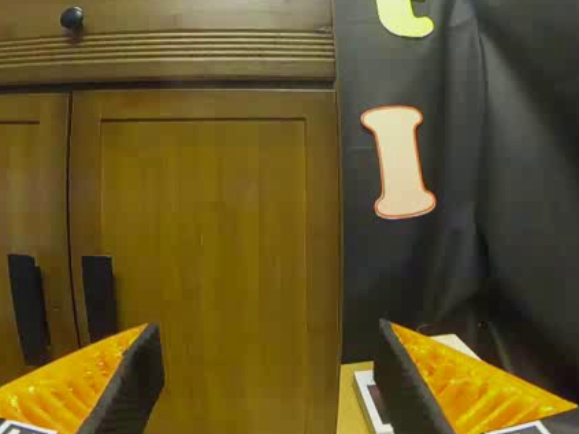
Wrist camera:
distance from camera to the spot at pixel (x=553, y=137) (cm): 86.5
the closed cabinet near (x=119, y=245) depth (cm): 42.3
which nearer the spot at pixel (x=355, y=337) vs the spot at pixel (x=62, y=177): spot at pixel (x=62, y=177)
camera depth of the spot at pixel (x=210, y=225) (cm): 43.2
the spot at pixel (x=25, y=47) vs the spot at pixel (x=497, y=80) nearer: spot at pixel (x=25, y=47)
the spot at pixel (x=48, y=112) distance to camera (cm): 40.0
